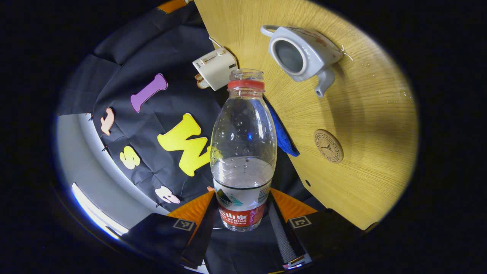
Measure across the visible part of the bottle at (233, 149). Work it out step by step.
Physical size ≈ 5.7 cm
Edge pixels: (211, 148), (276, 151)
Size in the image = sqrt((276 - 211)^2 + (151 - 148)^2) = 65 px
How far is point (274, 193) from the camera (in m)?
0.119
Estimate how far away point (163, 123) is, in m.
0.584
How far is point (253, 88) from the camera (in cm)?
9.1
